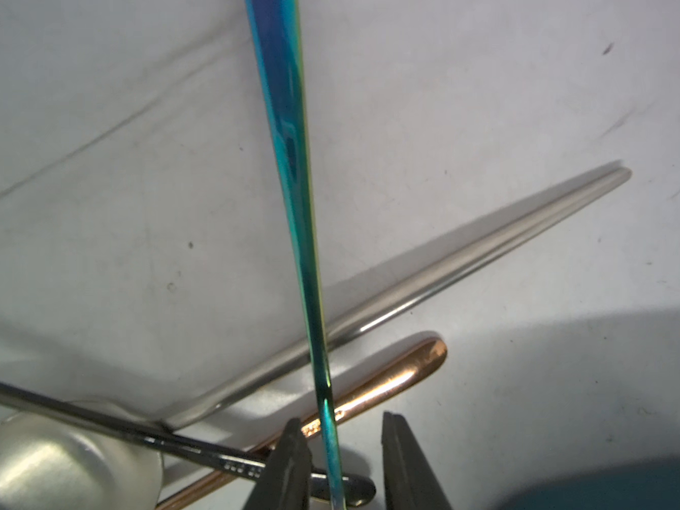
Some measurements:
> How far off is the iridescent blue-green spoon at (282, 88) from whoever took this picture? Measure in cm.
8.0
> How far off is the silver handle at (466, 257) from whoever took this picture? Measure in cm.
10.6
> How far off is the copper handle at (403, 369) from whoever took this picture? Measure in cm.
11.1
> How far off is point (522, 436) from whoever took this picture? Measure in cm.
13.2
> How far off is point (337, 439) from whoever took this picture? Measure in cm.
10.9
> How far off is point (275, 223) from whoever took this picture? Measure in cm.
9.2
